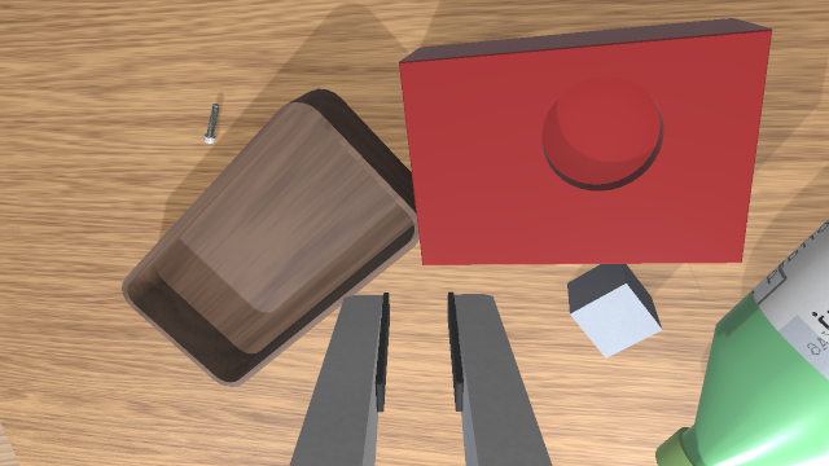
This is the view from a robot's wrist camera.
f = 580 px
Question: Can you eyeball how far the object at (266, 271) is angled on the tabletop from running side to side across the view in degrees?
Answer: 44

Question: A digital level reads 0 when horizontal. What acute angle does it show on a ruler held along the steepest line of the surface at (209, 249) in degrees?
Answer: 0

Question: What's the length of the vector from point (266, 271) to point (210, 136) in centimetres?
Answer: 7

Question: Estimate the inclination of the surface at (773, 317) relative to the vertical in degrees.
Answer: 13

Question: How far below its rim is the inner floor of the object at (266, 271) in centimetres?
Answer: 2

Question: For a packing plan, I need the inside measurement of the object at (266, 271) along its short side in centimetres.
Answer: 7

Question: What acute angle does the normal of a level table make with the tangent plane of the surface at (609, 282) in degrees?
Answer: 0

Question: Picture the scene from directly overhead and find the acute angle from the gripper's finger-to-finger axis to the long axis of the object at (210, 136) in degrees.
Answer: 69

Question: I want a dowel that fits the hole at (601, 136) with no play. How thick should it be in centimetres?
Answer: 4

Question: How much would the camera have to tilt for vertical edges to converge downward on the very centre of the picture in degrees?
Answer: 27

